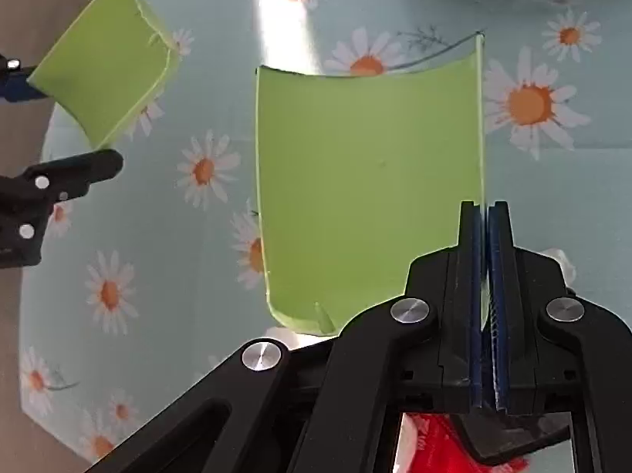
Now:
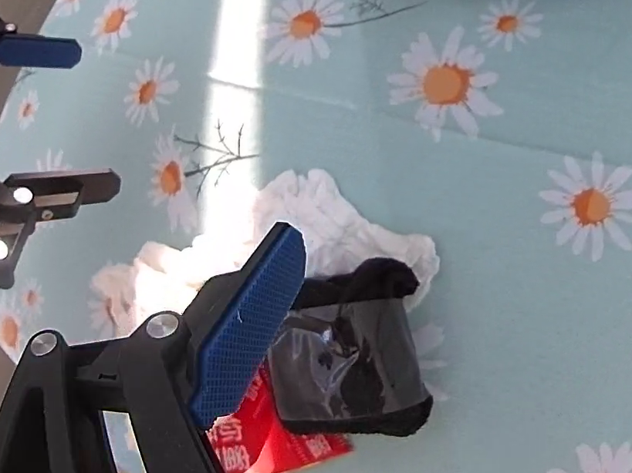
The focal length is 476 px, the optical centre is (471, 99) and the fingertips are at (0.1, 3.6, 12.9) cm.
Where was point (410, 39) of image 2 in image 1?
[483, 67]
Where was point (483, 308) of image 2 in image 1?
[618, 300]
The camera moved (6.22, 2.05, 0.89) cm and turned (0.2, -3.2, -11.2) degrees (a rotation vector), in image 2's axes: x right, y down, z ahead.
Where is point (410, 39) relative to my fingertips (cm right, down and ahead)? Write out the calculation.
In image 1: (483, 67)
Lens distortion: small
Corrected for the turn = (483, 67) rotated by (-0.2, 3.2, 11.2) degrees = (515, 74)
Parallax in x = 515 - 410 = 105 px
Pixels from centre = 515 - 471 = 44 px
Depth = (focal length * move right - pixels from centre * move ahead) / parallax = (476 * 6.22 - 44 * 0.89) / 105 = (2960.72 - 39.16) / 105 = 2921.56 / 105 = 27.8 cm
Right of the camera = (x - centre x) * depth / focal length = (410 - 471) * 27.8 / 476 = -3.6 cm
Down from the camera = (y - centre y) * depth / focal length = (39 - 99) * 27.8 / 476 = -3.5 cm
From the fingertips = (right, down, depth) - fingertips = (-3.6, -3.5, 27.8) - (0.1, 3.6, 12.9) = (-3.7, -7.1, 14.9) cm
Is that point where the fingertips would close? no
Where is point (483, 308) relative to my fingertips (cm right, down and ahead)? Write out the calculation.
In image 1: (618, 300)
Lens distortion: too large to triangulate
Depth ~ 21.3 cm
Right of the camera ~ 0.6 cm
Down from the camera ~ 10.1 cm
From the fingertips = (right, down, depth) - fingertips = (0.6, 10.1, 21.3) - (0.1, 3.6, 12.9) = (0.5, 6.5, 8.4) cm
Is that point where the fingertips would close? no
